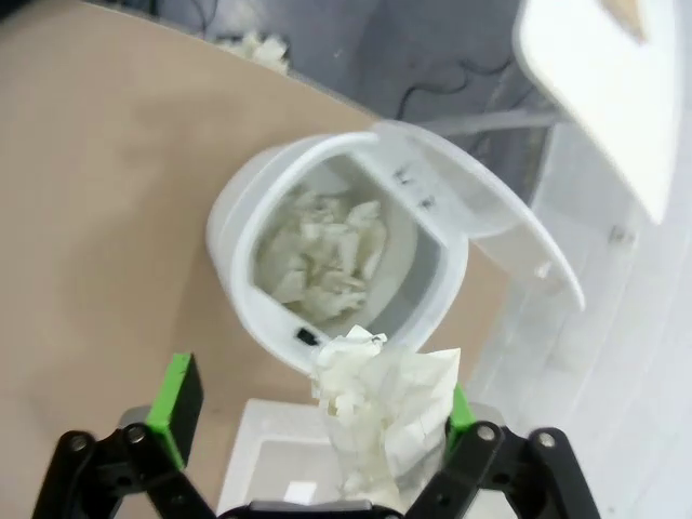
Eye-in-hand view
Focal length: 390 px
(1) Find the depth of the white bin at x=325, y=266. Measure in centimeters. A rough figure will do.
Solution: 30cm
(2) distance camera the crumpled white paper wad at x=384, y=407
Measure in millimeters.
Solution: 110mm
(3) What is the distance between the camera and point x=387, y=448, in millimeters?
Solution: 104mm
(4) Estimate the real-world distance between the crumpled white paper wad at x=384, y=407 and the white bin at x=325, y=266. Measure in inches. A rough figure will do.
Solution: 8in
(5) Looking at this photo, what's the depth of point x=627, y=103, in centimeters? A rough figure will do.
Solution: 53cm
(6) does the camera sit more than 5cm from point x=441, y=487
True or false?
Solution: True
